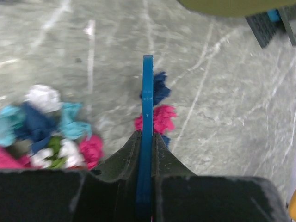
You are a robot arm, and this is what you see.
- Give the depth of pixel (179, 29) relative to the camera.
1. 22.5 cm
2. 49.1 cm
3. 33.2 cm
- 3
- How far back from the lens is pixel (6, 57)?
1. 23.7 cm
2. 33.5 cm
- 1
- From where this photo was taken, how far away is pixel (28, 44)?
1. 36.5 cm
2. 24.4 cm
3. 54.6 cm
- 2
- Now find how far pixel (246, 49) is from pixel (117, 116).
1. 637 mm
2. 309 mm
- 2
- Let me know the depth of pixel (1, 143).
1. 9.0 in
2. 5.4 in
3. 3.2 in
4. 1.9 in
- 1
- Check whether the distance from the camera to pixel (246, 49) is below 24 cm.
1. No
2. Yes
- 1
